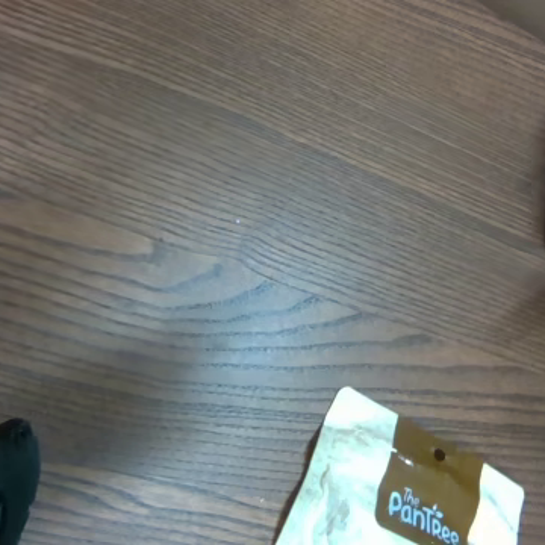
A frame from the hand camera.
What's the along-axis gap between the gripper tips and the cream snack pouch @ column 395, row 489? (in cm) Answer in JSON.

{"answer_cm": 13.0}

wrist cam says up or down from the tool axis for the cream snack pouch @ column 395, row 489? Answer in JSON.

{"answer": "down"}

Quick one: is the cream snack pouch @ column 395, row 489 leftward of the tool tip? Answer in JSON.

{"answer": false}

